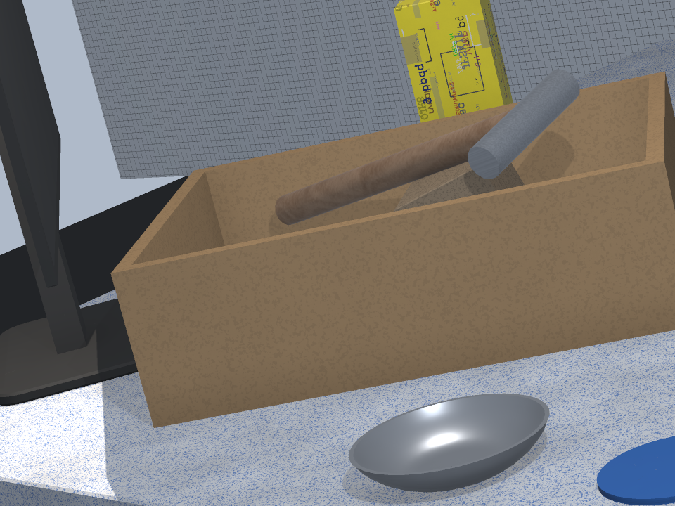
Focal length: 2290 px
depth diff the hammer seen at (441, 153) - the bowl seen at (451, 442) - 0.23 metres
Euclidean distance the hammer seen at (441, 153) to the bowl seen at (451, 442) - 0.30 metres
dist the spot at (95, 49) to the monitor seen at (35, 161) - 5.55 metres
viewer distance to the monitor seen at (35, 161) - 1.71 metres
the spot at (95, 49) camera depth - 7.20 metres
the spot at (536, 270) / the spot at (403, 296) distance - 0.10 metres
